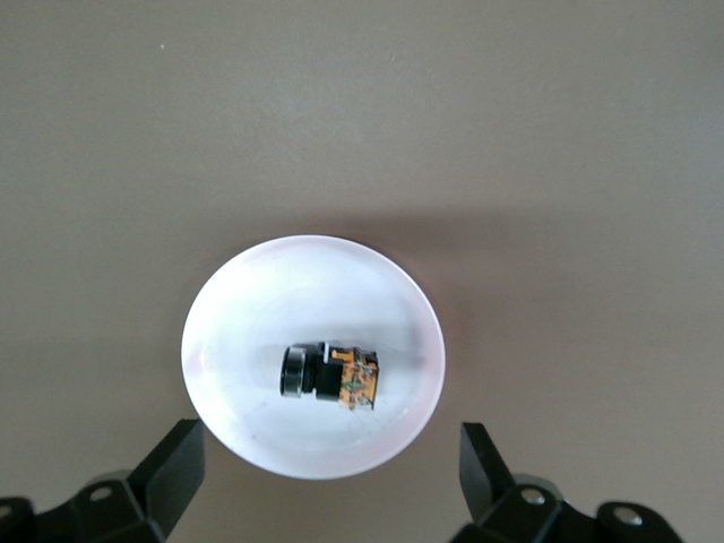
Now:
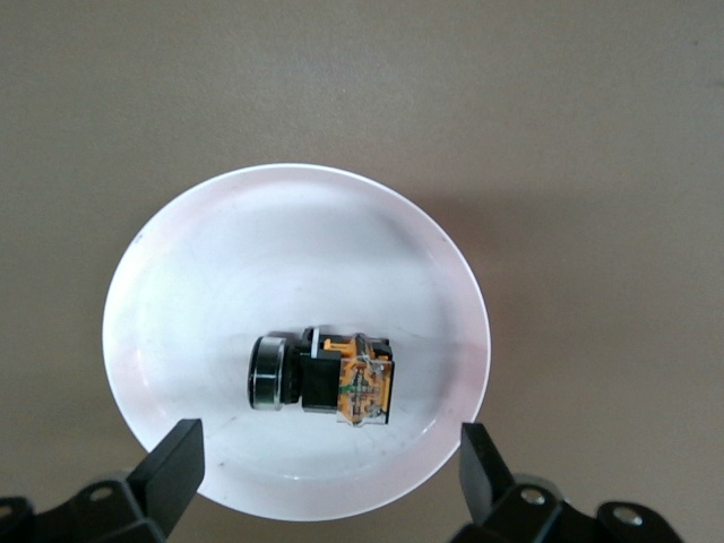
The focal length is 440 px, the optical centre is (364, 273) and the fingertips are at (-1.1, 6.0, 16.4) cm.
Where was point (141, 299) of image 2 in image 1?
[207, 318]
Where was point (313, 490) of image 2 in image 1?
[319, 457]
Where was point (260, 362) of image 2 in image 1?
[289, 364]
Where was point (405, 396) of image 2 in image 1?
[386, 391]
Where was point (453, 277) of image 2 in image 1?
[420, 312]
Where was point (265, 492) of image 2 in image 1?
[285, 457]
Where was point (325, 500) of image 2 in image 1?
[327, 464]
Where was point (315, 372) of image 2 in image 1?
[325, 372]
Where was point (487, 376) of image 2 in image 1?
[442, 380]
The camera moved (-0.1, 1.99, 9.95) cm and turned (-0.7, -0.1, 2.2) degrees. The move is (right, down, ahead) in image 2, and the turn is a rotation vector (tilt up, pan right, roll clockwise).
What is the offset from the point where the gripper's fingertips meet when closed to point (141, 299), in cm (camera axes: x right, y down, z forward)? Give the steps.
Match in image 1: (207, 318)
Lens distortion: small
With the camera's turn undone = (207, 318) rotated by (0.7, 0.1, -2.2) degrees = (210, 319)
Shift in x = 210 - 141 = 69 px
Pixels from centre = 210 - 364 = -154 px
Depth = (focal length * move right - pixels from centre * move ahead) / shift = (440 * (-0.1) - (-154) * 9.95) / 69 = (-44 - (-1532.3)) / 69 = 1488.3 / 69 = 21.6 cm
Right of the camera = (x - centre x) * depth / focal length = (141 - 364) * 21.6 / 440 = -10.9 cm
Down from the camera = (y - centre y) * depth / focal length = (299 - 273) * 21.6 / 440 = 1.3 cm
Offset = (right, down, depth) - fingertips = (-10.9, 1.3, 21.6) - (-1.1, 6.0, 16.4) = (-9.8, -4.7, 5.2) cm
Between the fingers? no
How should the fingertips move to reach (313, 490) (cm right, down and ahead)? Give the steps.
Match in image 1: (319, 457)
Lens distortion: small
With the camera's turn undone = (319, 457) rotated by (0.7, 0.1, -2.2) degrees = (327, 452)
Shift in y = 452 - 490 = -38 px
Pixels from centre = 452 - 273 = 179 px
Depth = (focal length * move down - pixels from centre * move ahead) / shift = (440 * 1.99 - 179 * 9.95) / (-38) = (875.6 - 1781.05) / (-38) = -905.45 / (-38) = 23.8 cm
Right of the camera: about -2.8 cm
Down from the camera: about 11.9 cm
Offset = (right, down, depth) - fingertips = (-2.8, 11.9, 23.8) - (-1.1, 6.0, 16.4) = (-1.7, 5.9, 7.4) cm
Between the fingers? no
